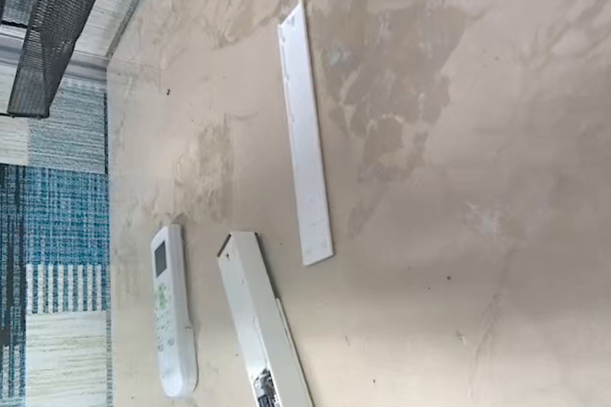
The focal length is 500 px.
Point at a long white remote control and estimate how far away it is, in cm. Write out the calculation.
Location: (170, 278)
Opposite edges: (164, 225), (180, 396)
Apparent size = sqrt((180 - 164)**2 + (396 - 225)**2) = 172 px
Actual size ~ 14.8 cm
Distance from the camera = focal length * actual size / apparent size = 500 * 14.8 / 172 = 43.0 cm
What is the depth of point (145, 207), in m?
0.589
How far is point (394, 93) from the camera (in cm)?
24.6
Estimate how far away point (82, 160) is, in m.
0.815
